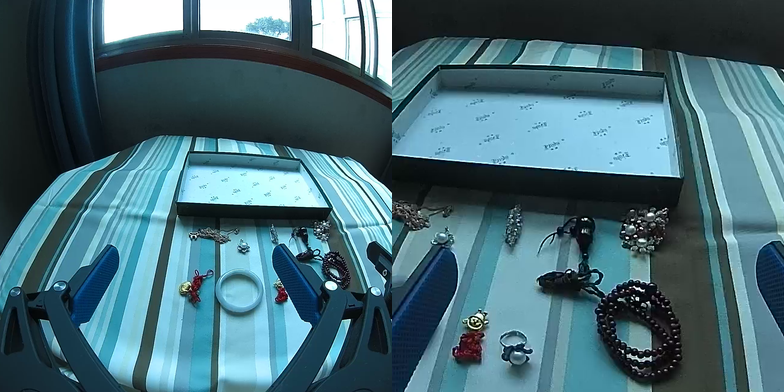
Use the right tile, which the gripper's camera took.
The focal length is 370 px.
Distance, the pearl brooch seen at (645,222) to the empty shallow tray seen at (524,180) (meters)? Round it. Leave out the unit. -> 0.12
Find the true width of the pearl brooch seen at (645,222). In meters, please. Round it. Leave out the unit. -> 0.04
